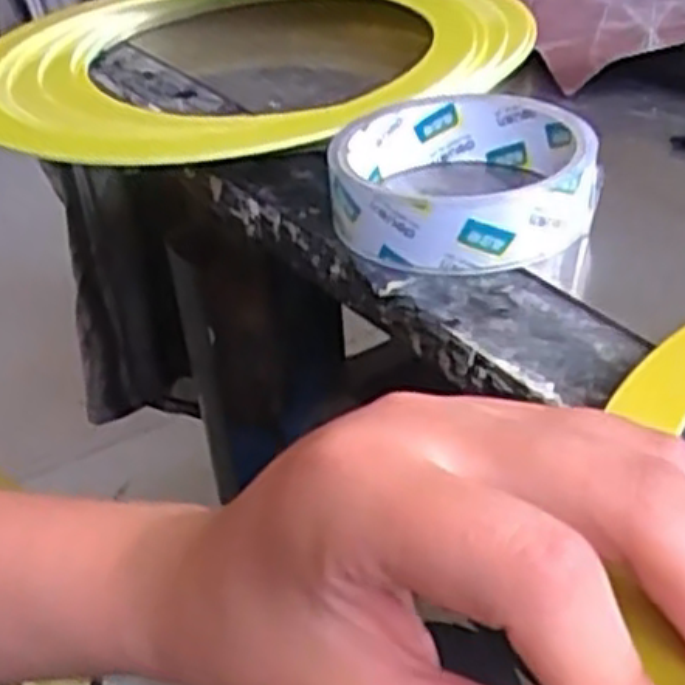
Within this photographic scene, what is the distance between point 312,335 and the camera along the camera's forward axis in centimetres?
53.7

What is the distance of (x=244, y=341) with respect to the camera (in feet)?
1.843

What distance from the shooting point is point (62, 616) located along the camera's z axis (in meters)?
0.241

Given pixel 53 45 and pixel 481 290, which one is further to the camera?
pixel 53 45

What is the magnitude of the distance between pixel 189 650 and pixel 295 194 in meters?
0.214

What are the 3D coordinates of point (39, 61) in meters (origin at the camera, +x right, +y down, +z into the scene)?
(-0.141, -0.130, 0.478)

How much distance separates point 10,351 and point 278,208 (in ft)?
6.040

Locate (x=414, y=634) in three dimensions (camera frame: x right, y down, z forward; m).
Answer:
(0.014, 0.056, 0.193)

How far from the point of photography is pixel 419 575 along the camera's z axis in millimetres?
168

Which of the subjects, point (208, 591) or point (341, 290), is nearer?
point (208, 591)

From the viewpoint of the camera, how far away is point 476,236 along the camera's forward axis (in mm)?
329

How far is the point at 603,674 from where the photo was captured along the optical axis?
15.9 cm

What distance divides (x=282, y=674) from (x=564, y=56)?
1.104ft

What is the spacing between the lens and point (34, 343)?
2.084 meters

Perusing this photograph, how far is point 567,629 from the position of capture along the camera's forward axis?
15.6cm

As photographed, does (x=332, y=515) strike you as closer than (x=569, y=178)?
Yes

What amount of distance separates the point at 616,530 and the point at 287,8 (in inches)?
16.93

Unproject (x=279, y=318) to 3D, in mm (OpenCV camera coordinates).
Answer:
(-33, -13, 541)

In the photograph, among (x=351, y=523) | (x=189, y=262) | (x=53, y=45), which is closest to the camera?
(x=351, y=523)

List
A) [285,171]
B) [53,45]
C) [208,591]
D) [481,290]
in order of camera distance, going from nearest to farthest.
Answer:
[208,591] < [481,290] < [285,171] < [53,45]

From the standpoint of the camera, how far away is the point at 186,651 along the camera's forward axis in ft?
0.709

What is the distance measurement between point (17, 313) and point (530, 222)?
1895mm
